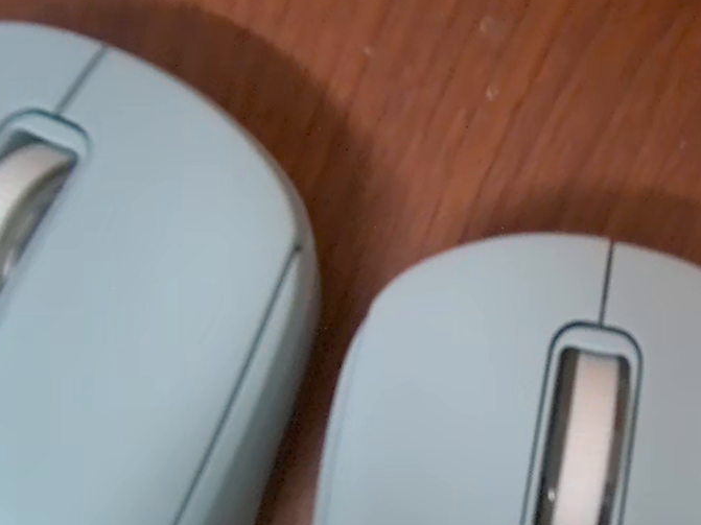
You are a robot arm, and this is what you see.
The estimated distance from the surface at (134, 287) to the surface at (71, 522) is 1 in.
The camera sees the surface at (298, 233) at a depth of 4 in.
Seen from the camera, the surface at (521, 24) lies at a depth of 4 in.
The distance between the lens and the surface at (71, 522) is 3 in.
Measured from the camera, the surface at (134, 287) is 3 in away.
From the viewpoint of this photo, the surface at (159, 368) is 3 in away.
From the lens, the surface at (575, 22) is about 4 in away.
